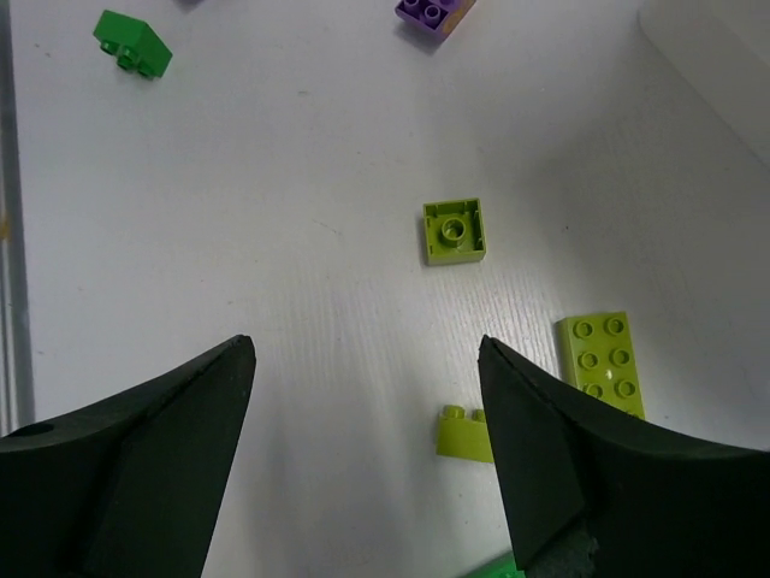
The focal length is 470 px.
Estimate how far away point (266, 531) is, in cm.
26.5
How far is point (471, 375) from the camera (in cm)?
26.8
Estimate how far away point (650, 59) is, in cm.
28.8
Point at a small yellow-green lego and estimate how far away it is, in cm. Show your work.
Position in the image: (594, 342)
Opposite edges: (564, 375), (634, 363)
Apparent size = sqrt((634 - 564)**2 + (375 - 363)**2) = 71 px
Actual size ~ 3.5 cm
Distance = focal length * actual size / apparent size = 470 * 3.5 / 71 = 23.2 cm
